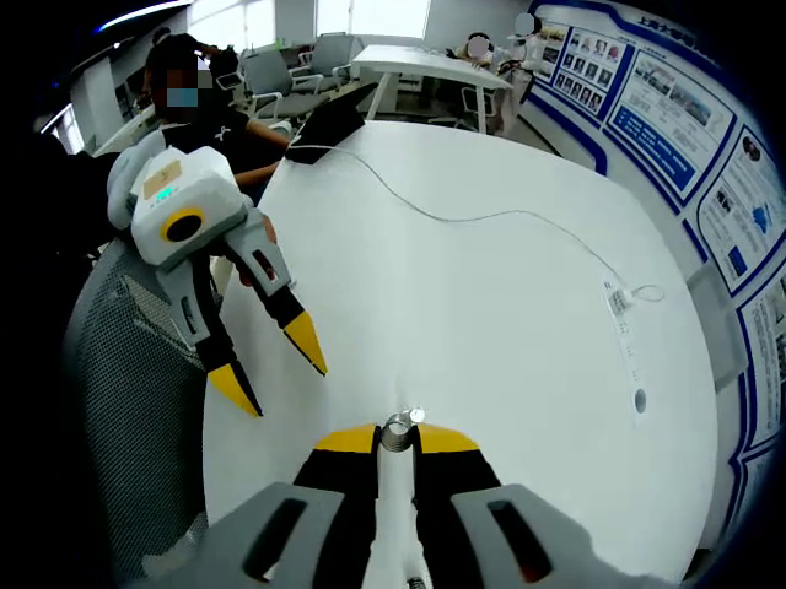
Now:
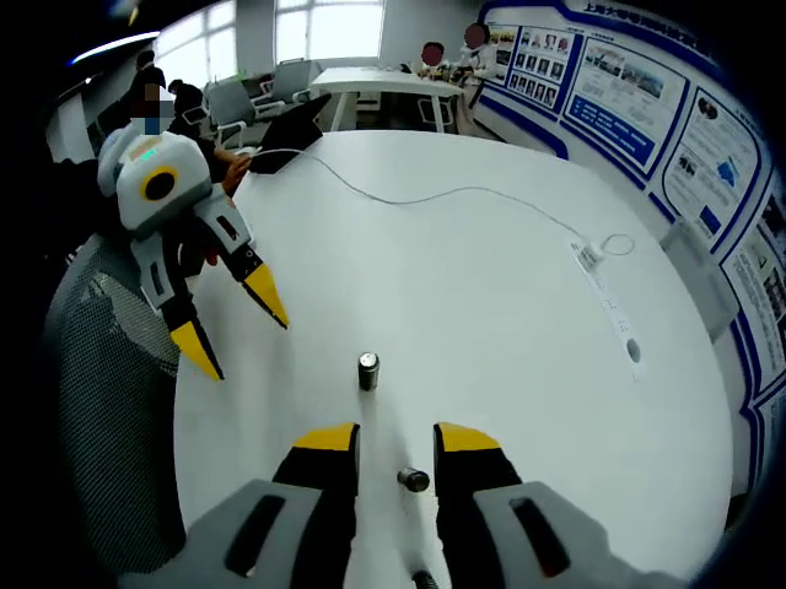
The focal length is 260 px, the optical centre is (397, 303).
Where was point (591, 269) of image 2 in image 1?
[619, 313]
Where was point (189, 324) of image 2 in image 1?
[227, 366]
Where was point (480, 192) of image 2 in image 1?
[524, 213]
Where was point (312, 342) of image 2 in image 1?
[345, 371]
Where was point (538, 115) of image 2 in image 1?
[581, 119]
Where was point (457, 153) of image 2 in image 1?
[505, 165]
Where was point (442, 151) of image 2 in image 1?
[489, 160]
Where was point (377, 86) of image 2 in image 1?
[421, 70]
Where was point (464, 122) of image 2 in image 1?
[509, 116]
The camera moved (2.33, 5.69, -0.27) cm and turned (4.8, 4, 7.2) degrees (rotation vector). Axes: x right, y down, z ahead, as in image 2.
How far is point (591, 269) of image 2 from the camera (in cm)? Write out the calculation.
Match in image 1: (619, 313)
Lens distortion: too large to triangulate
Depth ~ 34.0 cm
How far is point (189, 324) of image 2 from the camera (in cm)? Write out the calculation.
Match in image 1: (227, 366)
Lens distortion: too large to triangulate
Depth ~ 13.5 cm
